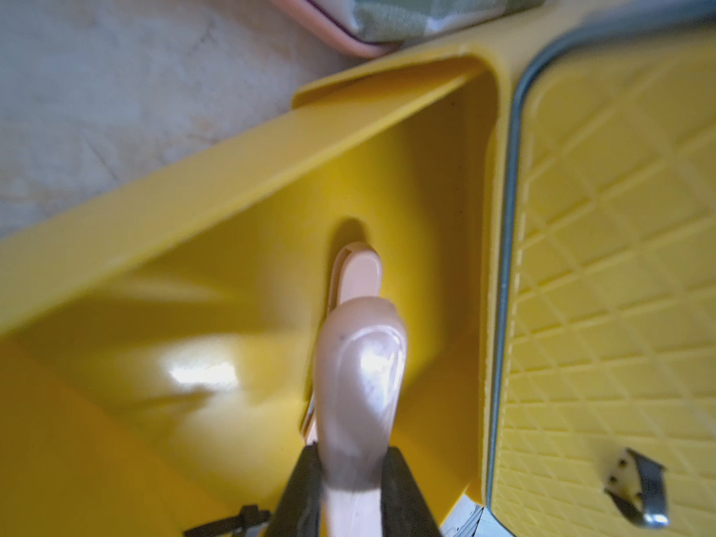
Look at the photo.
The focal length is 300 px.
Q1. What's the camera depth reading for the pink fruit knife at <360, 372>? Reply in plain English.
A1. About 0.075 m.

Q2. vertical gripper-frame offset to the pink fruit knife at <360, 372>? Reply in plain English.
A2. 0.035 m up in the tool frame.

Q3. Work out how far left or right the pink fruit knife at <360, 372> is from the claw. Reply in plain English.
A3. For the pink fruit knife at <360, 372>: 0.005 m to the right.

